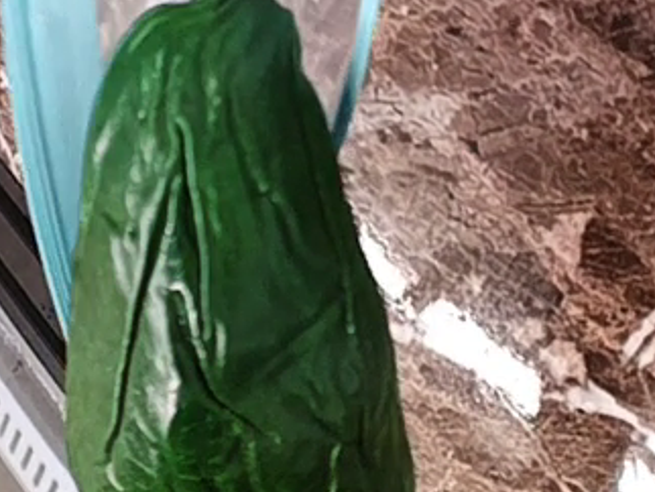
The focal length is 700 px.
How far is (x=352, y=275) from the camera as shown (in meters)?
0.072

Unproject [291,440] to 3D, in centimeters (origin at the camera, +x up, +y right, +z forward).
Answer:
(-1.9, -0.3, 6.8)

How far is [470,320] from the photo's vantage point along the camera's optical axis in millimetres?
199

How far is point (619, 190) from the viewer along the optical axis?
0.175m

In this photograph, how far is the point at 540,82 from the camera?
18.3 cm

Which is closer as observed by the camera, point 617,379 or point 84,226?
point 84,226

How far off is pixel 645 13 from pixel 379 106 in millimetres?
84

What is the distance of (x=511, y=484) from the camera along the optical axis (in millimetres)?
194

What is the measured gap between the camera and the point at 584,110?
0.583 feet

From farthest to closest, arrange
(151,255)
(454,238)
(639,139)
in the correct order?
(454,238) → (639,139) → (151,255)

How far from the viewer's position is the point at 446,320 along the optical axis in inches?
7.96

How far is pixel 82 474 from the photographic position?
72mm

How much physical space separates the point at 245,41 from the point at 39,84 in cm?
2.7

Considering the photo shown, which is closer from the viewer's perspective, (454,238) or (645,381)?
(645,381)

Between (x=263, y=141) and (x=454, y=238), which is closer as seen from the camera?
(x=263, y=141)

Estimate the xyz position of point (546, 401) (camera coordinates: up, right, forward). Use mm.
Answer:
(-44, 62, 188)

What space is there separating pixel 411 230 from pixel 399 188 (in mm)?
13

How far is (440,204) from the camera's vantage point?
20.1 centimetres

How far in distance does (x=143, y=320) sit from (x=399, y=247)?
148mm

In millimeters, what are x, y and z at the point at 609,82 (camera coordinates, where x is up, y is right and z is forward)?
(43, 76, 174)

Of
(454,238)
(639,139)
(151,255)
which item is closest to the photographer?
(151,255)

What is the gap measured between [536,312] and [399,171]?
0.058m

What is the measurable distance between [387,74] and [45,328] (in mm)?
194
